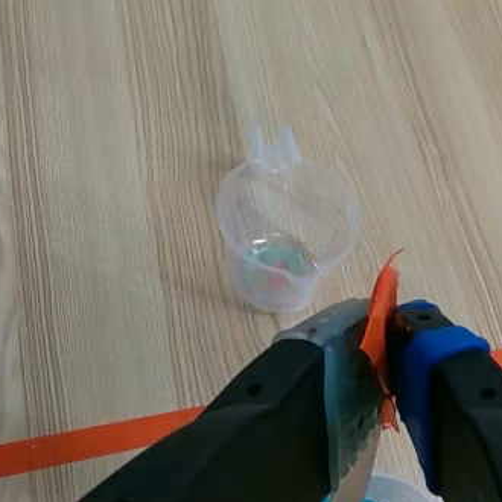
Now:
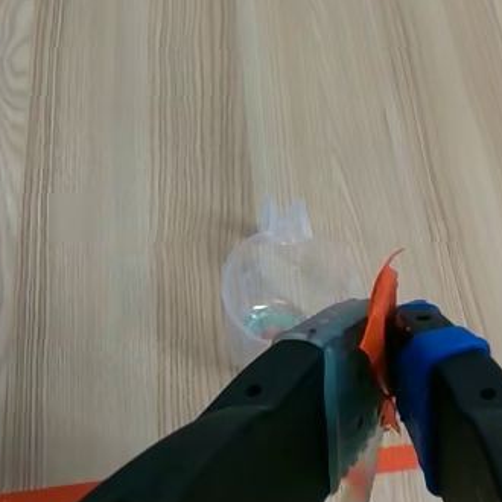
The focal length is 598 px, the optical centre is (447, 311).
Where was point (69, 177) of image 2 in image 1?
[52, 129]
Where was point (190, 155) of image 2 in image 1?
[172, 99]
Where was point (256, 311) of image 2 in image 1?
[256, 245]
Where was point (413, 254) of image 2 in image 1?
[408, 183]
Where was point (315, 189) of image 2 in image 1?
[302, 122]
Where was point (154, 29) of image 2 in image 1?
out of view
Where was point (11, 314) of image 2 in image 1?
[13, 268]
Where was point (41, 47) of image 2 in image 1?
[5, 0]
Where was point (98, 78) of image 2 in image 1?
[68, 28]
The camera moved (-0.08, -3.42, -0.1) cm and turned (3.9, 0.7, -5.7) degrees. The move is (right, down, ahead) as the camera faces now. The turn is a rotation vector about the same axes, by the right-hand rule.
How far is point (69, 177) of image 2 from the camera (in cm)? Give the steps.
Match in image 1: (52, 129)
Lens distortion: too large to triangulate
Estimated depth ≈ 46.0 cm
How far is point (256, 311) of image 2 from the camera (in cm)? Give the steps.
Match in image 1: (256, 245)
Lens distortion: small
With the camera's turn undone = (256, 245) rotated by (-3.9, -0.7, 5.7) degrees = (255, 267)
Disparity in y = 267 - 311 = -44 px
Pixels from centre = 267 - 311 = -44 px
Depth = (focal length × move down - pixels from centre × move ahead) / disparity = (598 × (-3.42) - (-44) × (-0.1)) / (-44) = (-2045.16 - 4.4) / (-44) = -2049.56 / (-44) = 46.6 cm
